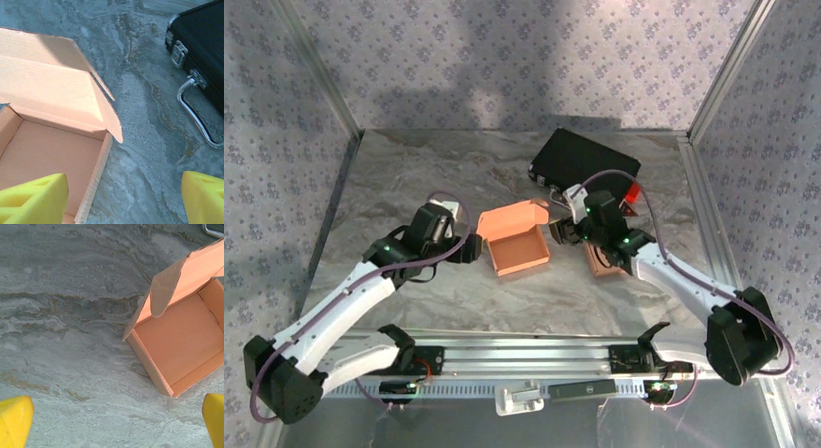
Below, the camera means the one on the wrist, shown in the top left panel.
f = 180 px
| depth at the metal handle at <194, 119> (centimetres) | 24.8 |
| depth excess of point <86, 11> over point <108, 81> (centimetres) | 9.2 |
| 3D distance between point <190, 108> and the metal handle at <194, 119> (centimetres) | 1.6 |
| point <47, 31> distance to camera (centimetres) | 38.0 |
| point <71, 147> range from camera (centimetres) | 25.8 |
